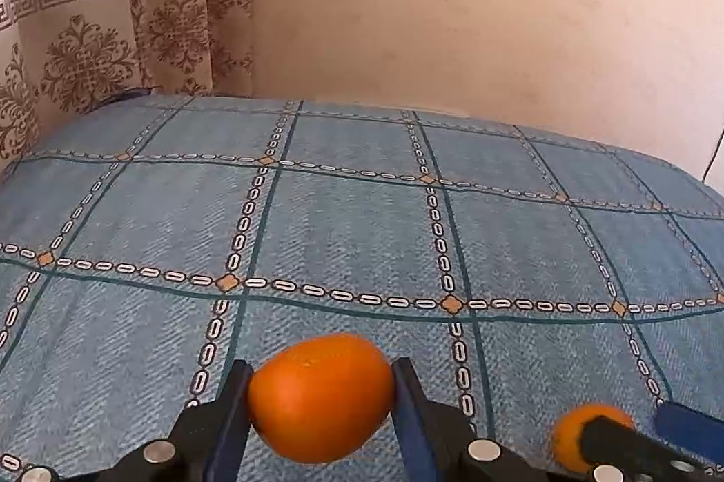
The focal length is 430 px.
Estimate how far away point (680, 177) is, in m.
0.389
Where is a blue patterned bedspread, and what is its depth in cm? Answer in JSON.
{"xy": [174, 238], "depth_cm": 25.6}
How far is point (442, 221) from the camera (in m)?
0.287
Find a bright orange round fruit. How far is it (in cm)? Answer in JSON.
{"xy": [319, 399], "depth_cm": 9.7}
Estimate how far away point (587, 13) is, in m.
0.788
